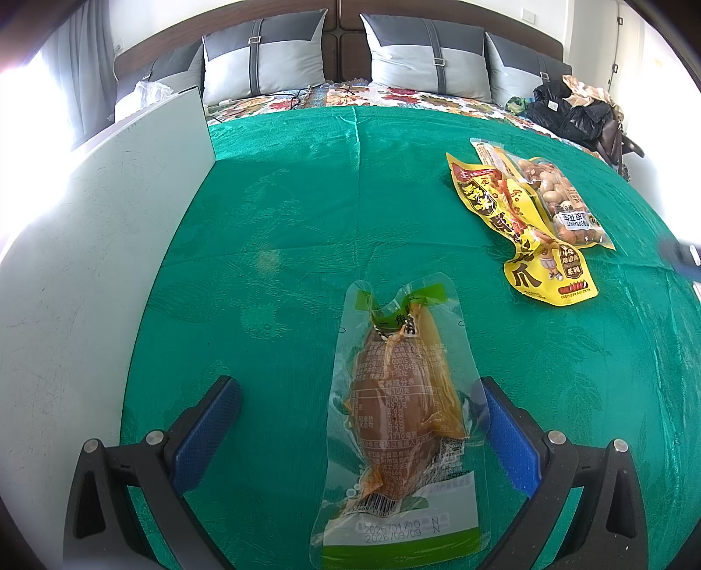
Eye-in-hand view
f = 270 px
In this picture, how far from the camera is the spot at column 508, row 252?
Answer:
The depth is 16.2 centimeters.
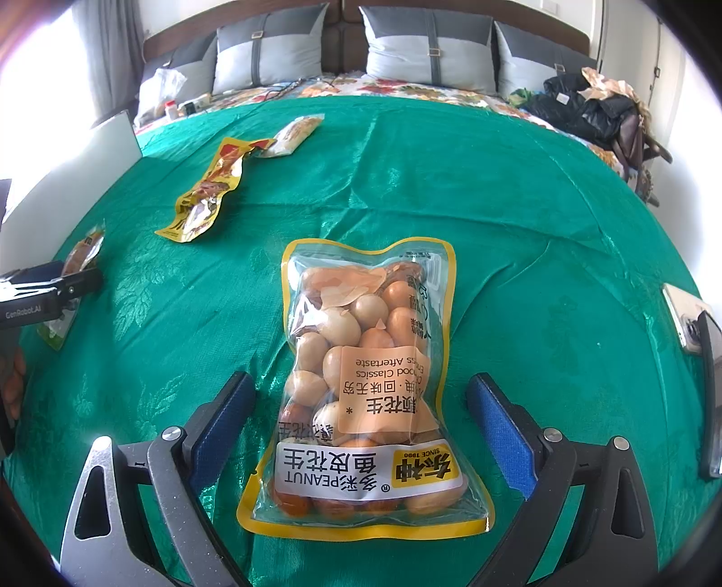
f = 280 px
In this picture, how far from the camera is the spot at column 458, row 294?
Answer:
The depth is 14.3 centimeters.
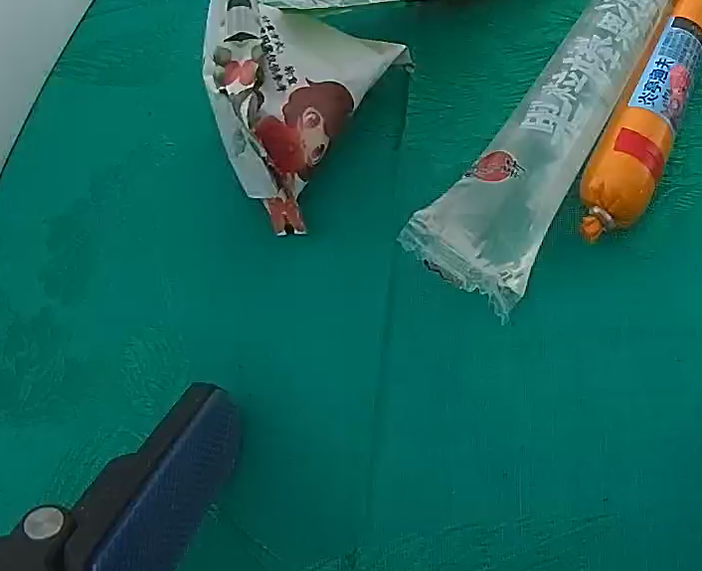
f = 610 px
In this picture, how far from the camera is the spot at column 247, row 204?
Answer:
The depth is 15.0 centimeters.
